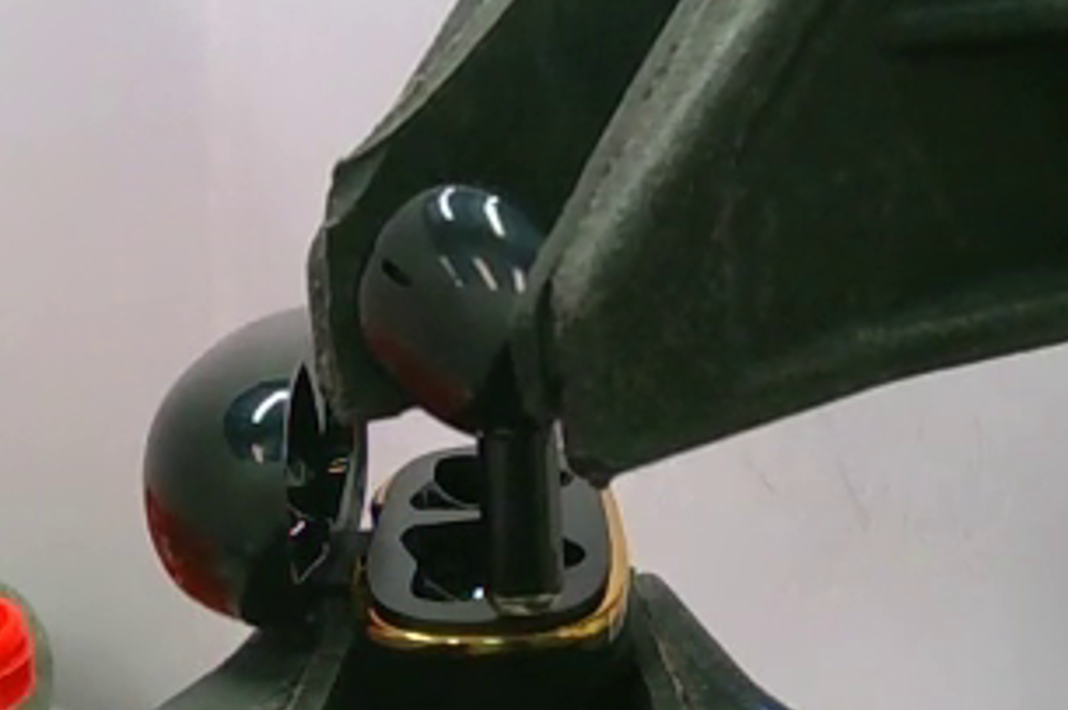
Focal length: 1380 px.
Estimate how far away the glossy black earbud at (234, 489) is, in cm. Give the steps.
Actual size ~ 1.8 cm
Edge pixels: (150, 527), (355, 436)
Size in pixels = sqrt((355 - 150)**2 + (527 - 436)**2) = 224 px
Depth = focal length * actual size / size in pixels = 1380 * 1.8 / 224 = 11.1 cm
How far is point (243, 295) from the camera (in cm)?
76.0
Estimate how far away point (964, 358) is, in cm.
10.0
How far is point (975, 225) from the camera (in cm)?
10.0
